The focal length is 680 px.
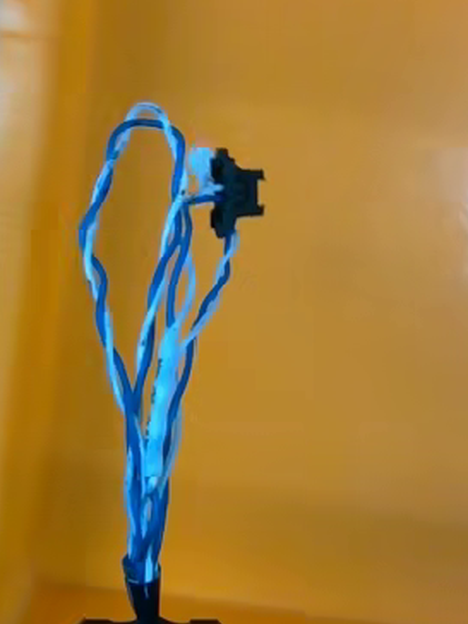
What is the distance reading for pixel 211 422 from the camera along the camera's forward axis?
0.858ft

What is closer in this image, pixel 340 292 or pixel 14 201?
pixel 14 201

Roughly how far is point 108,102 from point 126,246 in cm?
5.3

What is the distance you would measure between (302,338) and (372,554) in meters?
0.09

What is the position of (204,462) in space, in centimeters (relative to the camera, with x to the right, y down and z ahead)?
(-1.2, 5.8, 26.4)

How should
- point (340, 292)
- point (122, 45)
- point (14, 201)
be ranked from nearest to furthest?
1. point (14, 201)
2. point (122, 45)
3. point (340, 292)

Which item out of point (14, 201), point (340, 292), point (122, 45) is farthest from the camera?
point (340, 292)

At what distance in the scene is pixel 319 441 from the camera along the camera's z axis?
268 mm

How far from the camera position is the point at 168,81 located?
0.798ft

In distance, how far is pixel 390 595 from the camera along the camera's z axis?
28.0 centimetres

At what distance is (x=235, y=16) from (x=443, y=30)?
7.5 cm

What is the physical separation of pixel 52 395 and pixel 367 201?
0.456ft

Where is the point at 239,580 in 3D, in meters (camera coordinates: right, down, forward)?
(0.002, 0.107, 0.272)

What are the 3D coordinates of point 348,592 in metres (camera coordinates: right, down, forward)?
(0.046, 0.113, 0.278)

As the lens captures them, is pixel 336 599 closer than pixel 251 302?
No

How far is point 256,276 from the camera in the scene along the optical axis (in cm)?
25.6

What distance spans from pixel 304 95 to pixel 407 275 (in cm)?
7.7

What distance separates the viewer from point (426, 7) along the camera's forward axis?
0.25 m

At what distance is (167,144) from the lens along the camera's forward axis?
24.7 centimetres

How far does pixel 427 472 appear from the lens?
0.900ft

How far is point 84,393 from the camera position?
25.6 cm

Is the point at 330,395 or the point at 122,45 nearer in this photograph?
the point at 122,45

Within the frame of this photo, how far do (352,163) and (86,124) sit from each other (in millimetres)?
98
